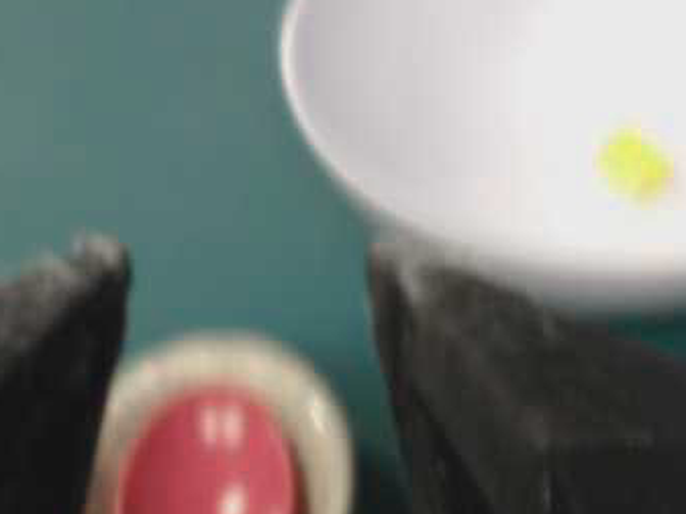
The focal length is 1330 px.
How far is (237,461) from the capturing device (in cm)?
29.9

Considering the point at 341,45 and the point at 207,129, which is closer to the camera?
the point at 341,45

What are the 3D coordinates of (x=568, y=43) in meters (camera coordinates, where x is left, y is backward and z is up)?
(-0.065, -0.386, 0.062)

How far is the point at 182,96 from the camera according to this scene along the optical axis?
1.382 feet

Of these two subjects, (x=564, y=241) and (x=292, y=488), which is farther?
(x=564, y=241)

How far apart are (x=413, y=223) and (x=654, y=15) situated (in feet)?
0.439

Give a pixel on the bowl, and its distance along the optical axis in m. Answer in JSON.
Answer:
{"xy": [446, 66], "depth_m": 0.375}

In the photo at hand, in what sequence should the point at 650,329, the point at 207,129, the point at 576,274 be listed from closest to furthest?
the point at 576,274 < the point at 650,329 < the point at 207,129

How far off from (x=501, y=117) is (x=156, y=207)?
0.338 feet

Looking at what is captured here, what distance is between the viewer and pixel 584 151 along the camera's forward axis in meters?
0.370

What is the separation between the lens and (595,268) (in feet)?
0.883

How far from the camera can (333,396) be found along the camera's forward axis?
1.098ft

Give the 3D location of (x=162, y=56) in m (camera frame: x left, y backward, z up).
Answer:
(0.060, -0.436, 0.067)

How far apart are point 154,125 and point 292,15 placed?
94 mm

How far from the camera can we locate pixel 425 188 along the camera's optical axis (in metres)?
0.349

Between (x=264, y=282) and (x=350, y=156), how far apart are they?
55mm

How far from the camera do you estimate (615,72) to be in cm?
38.4

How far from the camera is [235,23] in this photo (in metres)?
0.445
